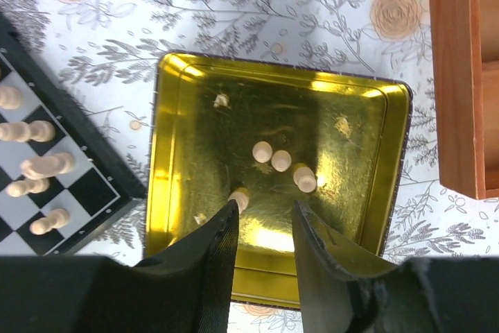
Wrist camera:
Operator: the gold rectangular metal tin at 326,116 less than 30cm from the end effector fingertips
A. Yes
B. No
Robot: A. Yes
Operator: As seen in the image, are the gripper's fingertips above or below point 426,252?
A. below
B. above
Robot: B. above
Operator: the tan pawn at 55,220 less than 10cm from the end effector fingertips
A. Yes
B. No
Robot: B. No
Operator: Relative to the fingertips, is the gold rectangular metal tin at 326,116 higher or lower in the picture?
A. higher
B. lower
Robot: A. higher
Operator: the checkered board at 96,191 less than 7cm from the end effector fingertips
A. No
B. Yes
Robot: A. No
